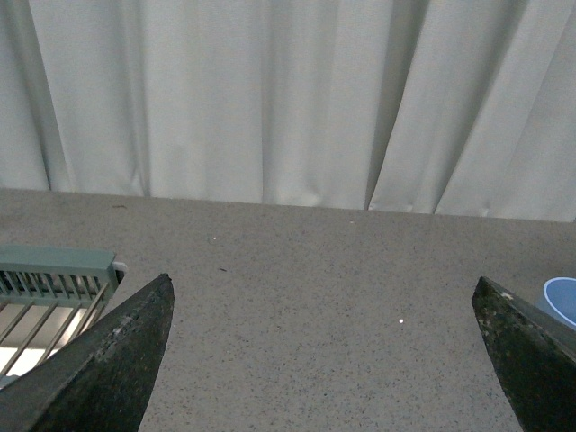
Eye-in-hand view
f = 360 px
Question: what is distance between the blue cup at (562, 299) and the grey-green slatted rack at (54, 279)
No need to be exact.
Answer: The distance is about 25 inches.

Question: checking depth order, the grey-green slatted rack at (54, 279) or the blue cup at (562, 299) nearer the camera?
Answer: That would be the blue cup.

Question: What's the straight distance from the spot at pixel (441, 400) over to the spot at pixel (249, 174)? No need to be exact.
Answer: They're about 17 inches apart.

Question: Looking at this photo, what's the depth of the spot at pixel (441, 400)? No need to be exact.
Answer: Depth: 14 inches.

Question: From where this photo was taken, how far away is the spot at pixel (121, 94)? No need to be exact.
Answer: The camera is 23 inches from the spot at pixel (121, 94).

